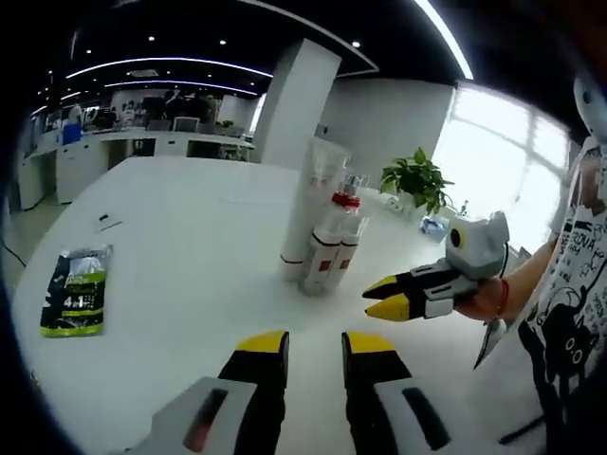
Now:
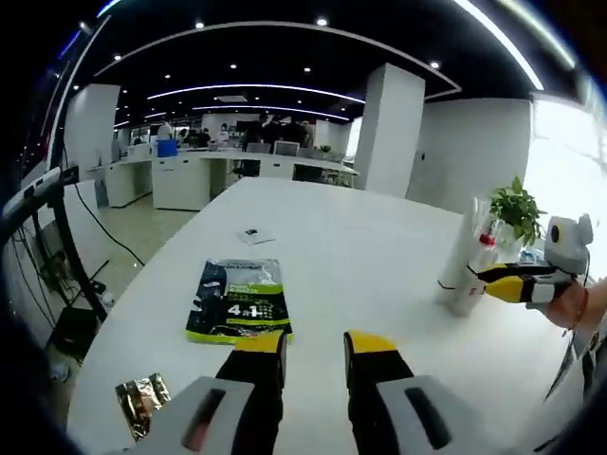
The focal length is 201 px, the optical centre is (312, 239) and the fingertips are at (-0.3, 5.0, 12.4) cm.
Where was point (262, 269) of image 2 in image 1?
[97, 257]
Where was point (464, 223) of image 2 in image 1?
[303, 178]
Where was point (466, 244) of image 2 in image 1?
[307, 204]
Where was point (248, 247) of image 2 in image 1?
[97, 235]
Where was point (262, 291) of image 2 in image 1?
[91, 280]
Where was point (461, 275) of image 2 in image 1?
[307, 246]
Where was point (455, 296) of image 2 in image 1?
[302, 271]
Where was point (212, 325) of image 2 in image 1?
[54, 319]
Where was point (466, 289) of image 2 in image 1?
[313, 262]
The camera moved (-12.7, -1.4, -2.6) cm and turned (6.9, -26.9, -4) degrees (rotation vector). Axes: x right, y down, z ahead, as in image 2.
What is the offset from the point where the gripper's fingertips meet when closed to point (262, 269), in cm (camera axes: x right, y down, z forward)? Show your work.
In image 1: (97, 257)
Lens distortion: too large to triangulate
Estimated depth ≈ 30.1 cm
Right of the camera ≈ -7.8 cm
Down from the camera ≈ 4.7 cm
From the fingertips = (right, down, depth) - fingertips = (-7.8, 4.7, 30.1) - (-0.3, 5.0, 12.4) = (-7.5, -0.3, 17.7) cm
Between the fingers? no
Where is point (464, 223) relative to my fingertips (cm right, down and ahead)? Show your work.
In image 1: (303, 178)
Lens distortion: too large to triangulate
Estimated depth ≈ 22.6 cm
Right of the camera ≈ 21.8 cm
Down from the camera ≈ -2.3 cm
From the fingertips = (right, down, depth) - fingertips = (21.8, -2.3, 22.6) - (-0.3, 5.0, 12.4) = (22.1, -7.3, 10.2) cm
Between the fingers? no
